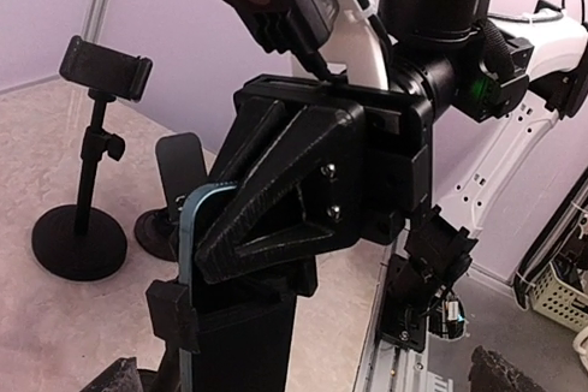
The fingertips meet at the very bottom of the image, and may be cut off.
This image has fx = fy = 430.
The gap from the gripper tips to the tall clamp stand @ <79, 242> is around 40.9 centimeters.
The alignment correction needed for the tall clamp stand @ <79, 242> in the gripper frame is 24.4 centimeters to the left and 16.7 centimeters down.
